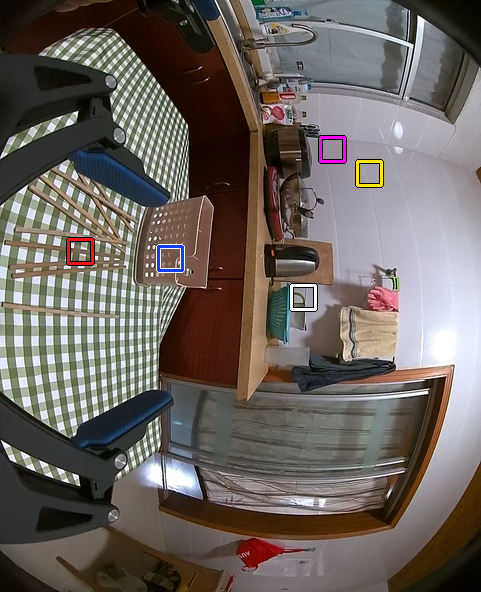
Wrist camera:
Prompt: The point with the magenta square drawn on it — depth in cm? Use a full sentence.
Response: In camera coordinates, the point with the magenta square drawn on it has a depth of 132.0 centimetres.

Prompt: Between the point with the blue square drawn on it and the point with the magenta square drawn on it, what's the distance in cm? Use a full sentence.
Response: The Euclidean distance from the point with the blue square drawn on it to the point with the magenta square drawn on it measures 162.8 centimetres.

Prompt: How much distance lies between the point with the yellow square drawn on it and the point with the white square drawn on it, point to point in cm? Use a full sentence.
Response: From the point with the yellow square drawn on it to the point with the white square drawn on it it is 110.1 centimetres.

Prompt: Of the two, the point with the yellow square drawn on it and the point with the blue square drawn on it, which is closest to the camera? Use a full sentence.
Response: Of the two, the point with the yellow square drawn on it and the point with the blue square drawn on it, the one nearest the camera is the point with the blue square drawn on it.

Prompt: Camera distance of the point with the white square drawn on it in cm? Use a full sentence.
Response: Relative to the camera, the point with the white square drawn on it sits at a depth of 107.3 centimetres.

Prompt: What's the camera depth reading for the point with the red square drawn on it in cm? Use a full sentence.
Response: The point with the red square drawn on it appears at a camera distance of 30.3 centimetres.

